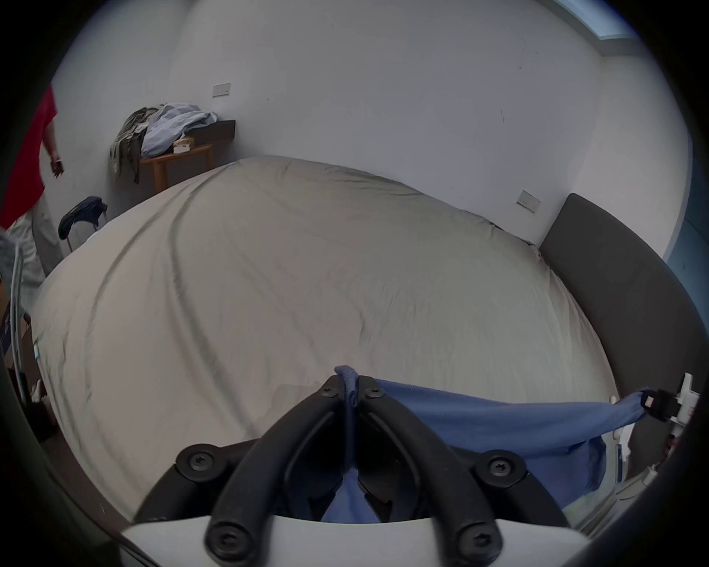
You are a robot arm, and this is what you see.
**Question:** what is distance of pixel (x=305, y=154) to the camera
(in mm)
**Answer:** 1115 mm

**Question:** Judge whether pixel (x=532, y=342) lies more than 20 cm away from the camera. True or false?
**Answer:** true

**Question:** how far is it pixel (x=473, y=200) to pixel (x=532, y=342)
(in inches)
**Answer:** 38.7 in

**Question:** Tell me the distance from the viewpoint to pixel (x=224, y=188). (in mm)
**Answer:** 619 mm

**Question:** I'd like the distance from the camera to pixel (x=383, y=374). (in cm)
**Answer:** 27.2 cm

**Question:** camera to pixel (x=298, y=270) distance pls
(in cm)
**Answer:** 38.9 cm

